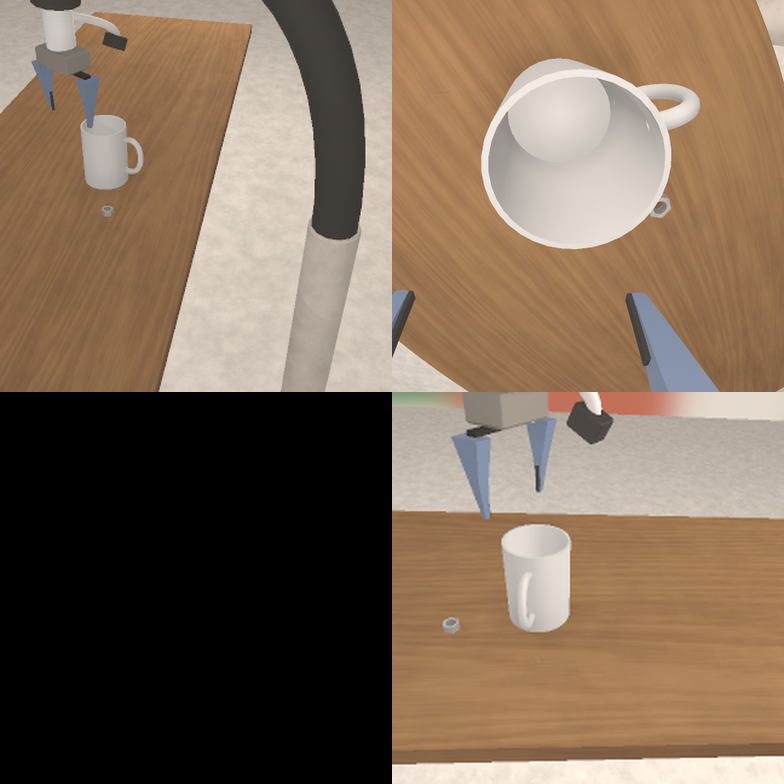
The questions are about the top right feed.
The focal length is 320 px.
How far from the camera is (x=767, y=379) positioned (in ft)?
1.717

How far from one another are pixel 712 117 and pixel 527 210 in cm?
18.2

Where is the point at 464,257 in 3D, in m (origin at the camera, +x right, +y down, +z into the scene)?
(-0.114, 0.058, 0.282)

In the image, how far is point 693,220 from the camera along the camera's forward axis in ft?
0.990

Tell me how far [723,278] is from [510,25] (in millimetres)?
335

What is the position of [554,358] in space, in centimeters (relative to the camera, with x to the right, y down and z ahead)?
(-3.7, 20.3, 36.8)

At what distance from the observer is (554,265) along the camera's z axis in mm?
300

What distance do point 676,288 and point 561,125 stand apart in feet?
0.724

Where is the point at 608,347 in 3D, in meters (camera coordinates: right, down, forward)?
(0.030, 0.187, 0.372)

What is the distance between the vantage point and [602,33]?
21.6 centimetres

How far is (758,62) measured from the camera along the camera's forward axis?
24.1 centimetres

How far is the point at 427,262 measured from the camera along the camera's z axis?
27.9 cm

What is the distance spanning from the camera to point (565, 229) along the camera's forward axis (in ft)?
0.536

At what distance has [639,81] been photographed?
236 millimetres

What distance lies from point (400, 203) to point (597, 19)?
22.2 centimetres

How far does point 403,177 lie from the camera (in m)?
0.238
